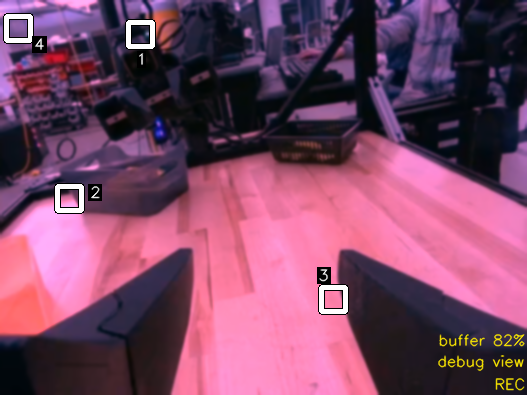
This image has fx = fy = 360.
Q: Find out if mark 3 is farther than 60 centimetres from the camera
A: No.
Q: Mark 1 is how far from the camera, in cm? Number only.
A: 50.4
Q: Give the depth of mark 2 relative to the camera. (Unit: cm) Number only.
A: 69.3
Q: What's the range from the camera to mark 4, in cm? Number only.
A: 366.3
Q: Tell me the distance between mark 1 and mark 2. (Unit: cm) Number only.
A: 37.4
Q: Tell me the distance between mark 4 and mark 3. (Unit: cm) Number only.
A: 473.5
